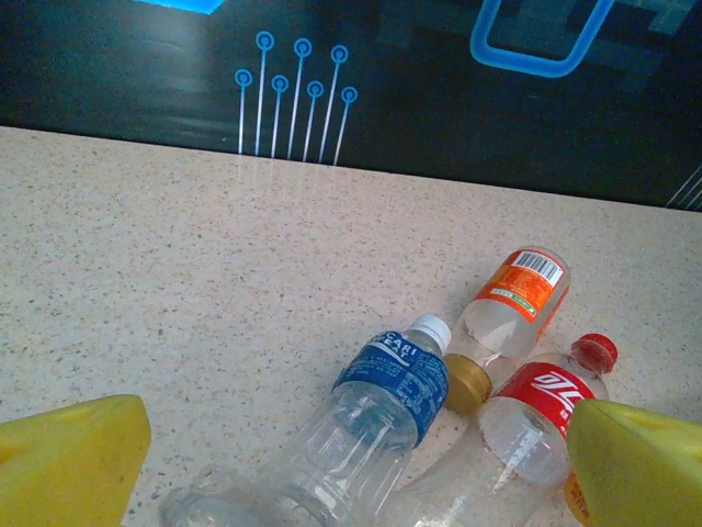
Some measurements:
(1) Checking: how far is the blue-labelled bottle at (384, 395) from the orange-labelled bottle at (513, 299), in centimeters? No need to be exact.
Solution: Close to 14 cm.
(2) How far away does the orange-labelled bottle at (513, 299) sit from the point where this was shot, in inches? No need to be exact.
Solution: 13 in.
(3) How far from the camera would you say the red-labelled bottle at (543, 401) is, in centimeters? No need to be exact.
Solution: 25 cm, roughly.
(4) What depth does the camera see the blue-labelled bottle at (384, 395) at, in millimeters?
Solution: Depth: 235 mm.
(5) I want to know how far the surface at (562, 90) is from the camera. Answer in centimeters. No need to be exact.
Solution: 48 cm, roughly.
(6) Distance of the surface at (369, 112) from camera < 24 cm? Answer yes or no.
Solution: no
